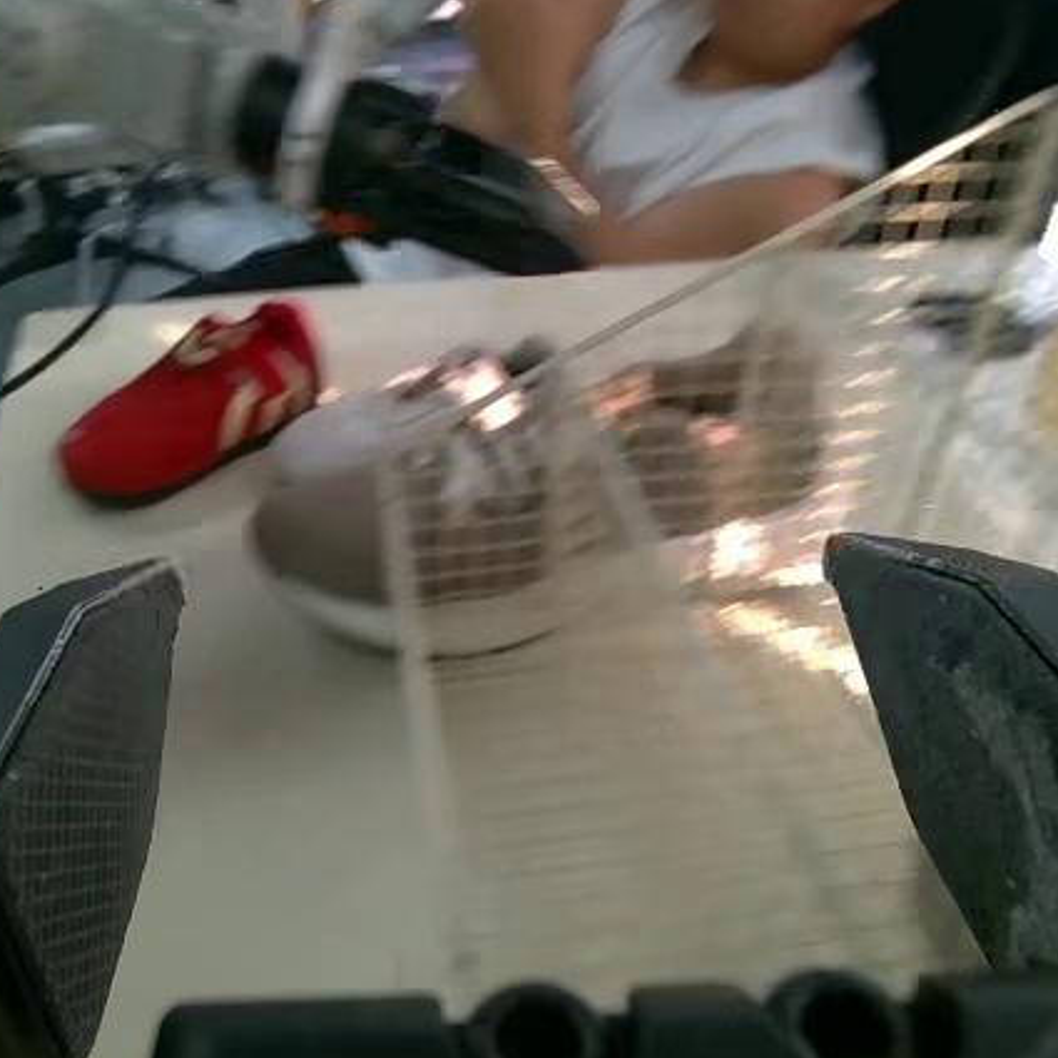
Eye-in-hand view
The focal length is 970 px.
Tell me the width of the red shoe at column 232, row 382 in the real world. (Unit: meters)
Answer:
0.065 meters.
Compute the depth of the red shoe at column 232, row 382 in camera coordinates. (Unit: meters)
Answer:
0.519 meters.
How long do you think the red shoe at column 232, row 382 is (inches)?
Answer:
6.2 inches.
